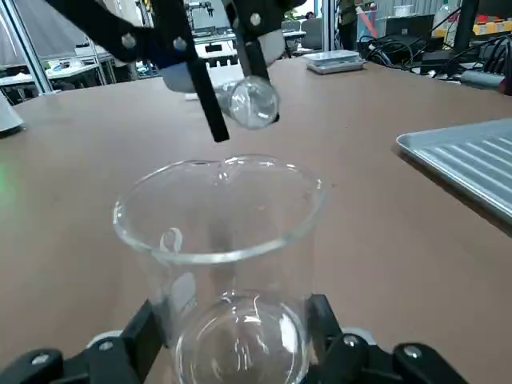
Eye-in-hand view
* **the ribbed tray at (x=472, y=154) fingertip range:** 32.0 centimetres
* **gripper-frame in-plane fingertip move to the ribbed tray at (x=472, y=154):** right by 24.4 centimetres, up by 7.6 centimetres
